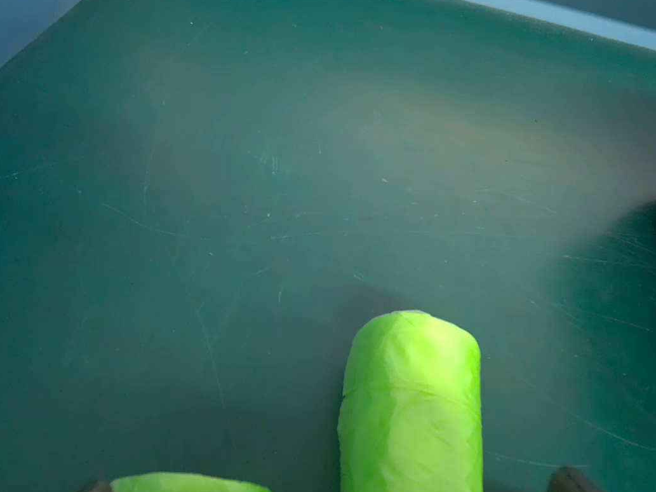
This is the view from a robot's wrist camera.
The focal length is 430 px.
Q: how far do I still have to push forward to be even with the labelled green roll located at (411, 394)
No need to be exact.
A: around 0.03 meters
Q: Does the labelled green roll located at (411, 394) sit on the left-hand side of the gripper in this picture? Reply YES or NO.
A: NO
